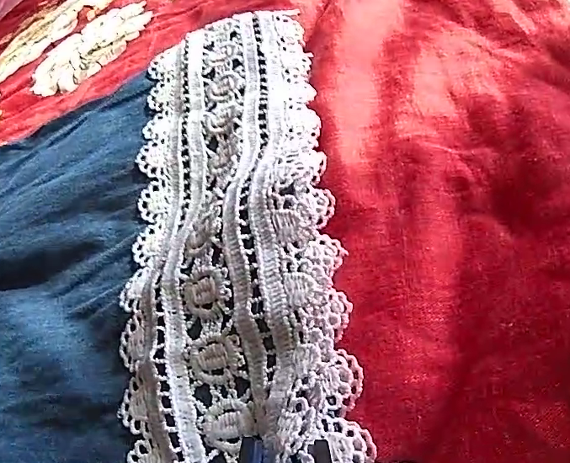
Prompt: If you measured straight from pixel 169,364 to pixel 203,284 with a ruler, what would you get (cm)? Number only.
Response: 2.5

Prompt: How far is pixel 203,284 from me, looking through this camera (cm)? Number only.
Response: 15.0

Prompt: Are the camera and pixel 394,53 more than 9 cm apart? Write 1 for yes and 0 for no.
Response: 1

